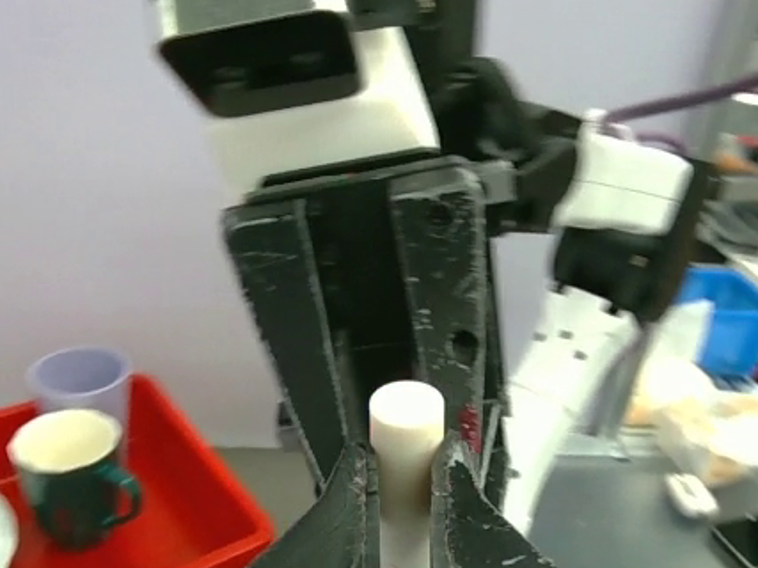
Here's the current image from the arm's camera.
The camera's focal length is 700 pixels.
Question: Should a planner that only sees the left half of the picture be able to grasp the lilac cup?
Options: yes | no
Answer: yes

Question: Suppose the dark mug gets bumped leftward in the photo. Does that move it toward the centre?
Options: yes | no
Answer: no

